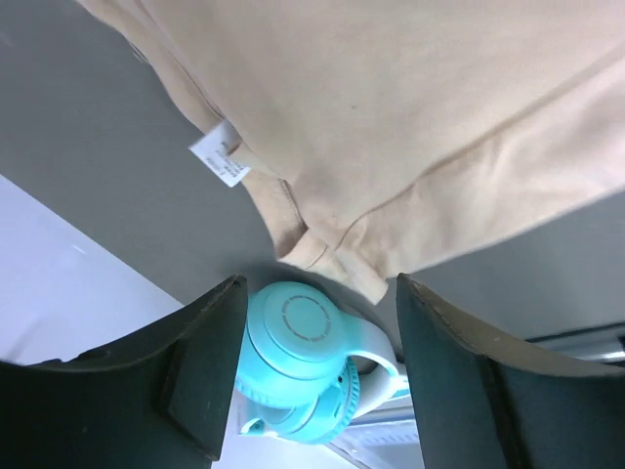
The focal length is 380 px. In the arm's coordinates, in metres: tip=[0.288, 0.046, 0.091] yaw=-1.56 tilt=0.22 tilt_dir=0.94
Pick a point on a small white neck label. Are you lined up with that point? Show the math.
Small white neck label: at (213, 149)
Where the gripper would land: (343, 190)
Gap right in the picture ~ -0.069 m
Gap up in the picture ~ 0.016 m
Picture right, in the arm's axes = (cos(yaw), sin(yaw)) = (cos(-1.56), sin(-1.56)) = (0.011, -1.000)
Picture up, in the arm's axes = (-sin(yaw), cos(yaw)) = (1.000, 0.011)
Move = gap right * picture right + gap up * picture up = -0.069 * (0.011, -1.000) + 0.016 * (1.000, 0.011) = (0.015, 0.069) m
New position = tip + move = (0.288, 0.046) + (0.015, 0.069) = (0.303, 0.115) m
Distance to move = sqrt(0.015**2 + 0.069**2) = 0.071 m
Lined up (within 0.02 m)? 0.071 >= 0.02, so no
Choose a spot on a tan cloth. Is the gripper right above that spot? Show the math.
Tan cloth: at (415, 132)
Where the gripper would land: (343, 190)
Gap right in the picture ~ 0.031 m
Gap up in the picture ~ 0.034 m
Picture right, in the arm's axes = (cos(yaw), sin(yaw)) = (cos(-1.56), sin(-1.56)) = (0.011, -1.000)
Picture up, in the arm's axes = (-sin(yaw), cos(yaw)) = (1.000, 0.011)
Move = gap right * picture right + gap up * picture up = 0.031 * (0.011, -1.000) + 0.034 * (1.000, 0.011) = (0.034, -0.031) m
New position = tip + move = (0.288, 0.046) + (0.034, -0.031) = (0.322, 0.015) m
Distance to move = sqrt(0.034**2 + (-0.031)**2) = 0.046 m
Lined up (within 0.02 m)? 0.046 >= 0.02, so no
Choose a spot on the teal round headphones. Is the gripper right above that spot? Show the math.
Teal round headphones: at (300, 381)
Where the gripper would land: (343, 190)
Gap right in the picture ~ -0.015 m
Gap up in the picture ~ -0.106 m
Picture right, in the arm's axes = (cos(yaw), sin(yaw)) = (cos(-1.56), sin(-1.56)) = (0.011, -1.000)
Picture up, in the arm's axes = (-sin(yaw), cos(yaw)) = (1.000, 0.011)
Move = gap right * picture right + gap up * picture up = -0.015 * (0.011, -1.000) + (-0.106) * (1.000, 0.011) = (-0.106, 0.014) m
New position = tip + move = (0.288, 0.046) + (-0.106, 0.014) = (0.182, 0.060) m
Distance to move = sqrt((-0.106)**2 + 0.014**2) = 0.107 m
Lined up (within 0.02 m)? 0.107 >= 0.02, so no
